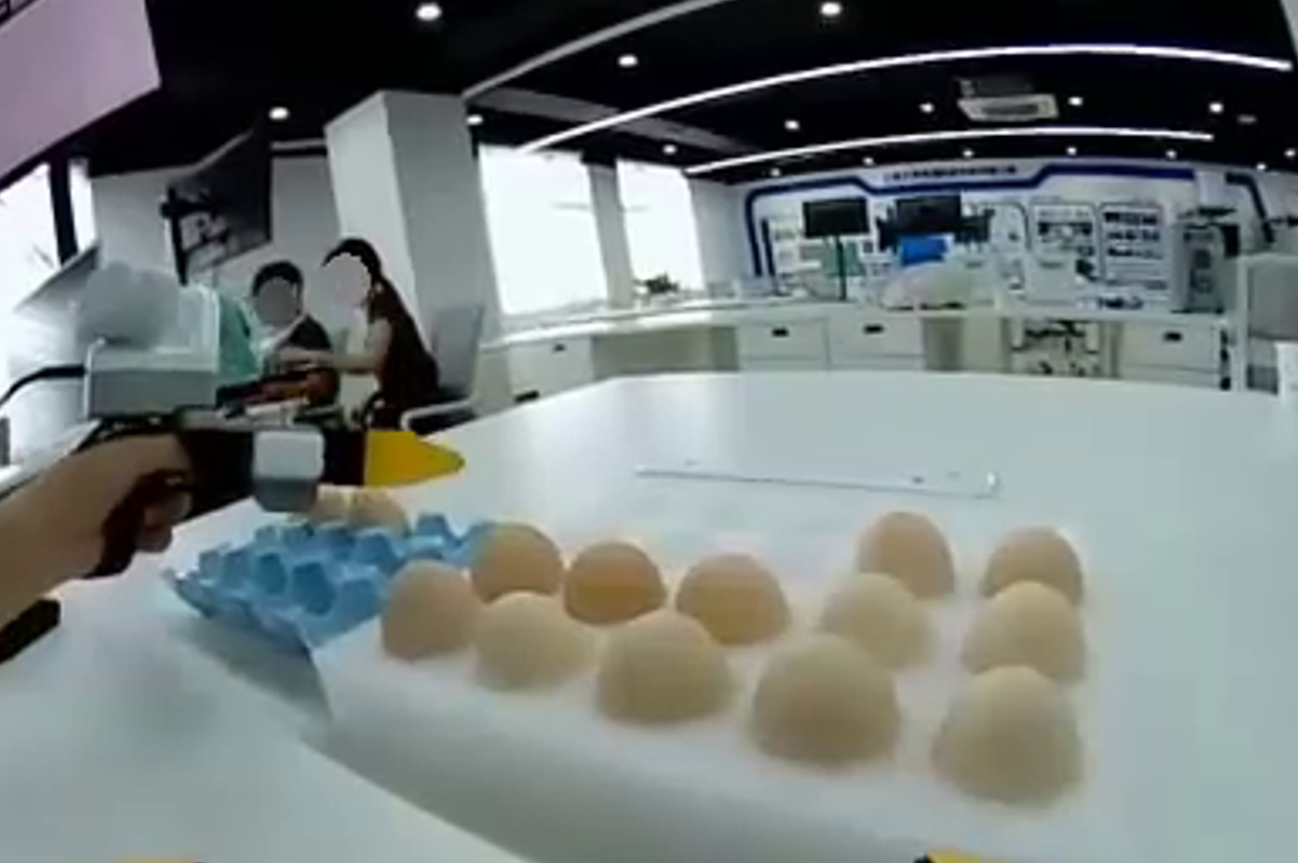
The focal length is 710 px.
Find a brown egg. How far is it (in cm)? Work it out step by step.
Location: (611, 581)
Endpoints: (568, 581), (662, 581)
Size in pixels = 662 - 568 = 94 px
Actual size: about 3.7 cm
Depth = focal length * actual size / size in pixels = 710 * 3.7 / 94 = 27.9 cm
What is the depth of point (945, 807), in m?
0.144
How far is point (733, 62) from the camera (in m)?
4.477
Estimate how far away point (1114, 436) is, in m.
0.534
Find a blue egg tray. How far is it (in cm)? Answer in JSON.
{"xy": [298, 581], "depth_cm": 37.8}
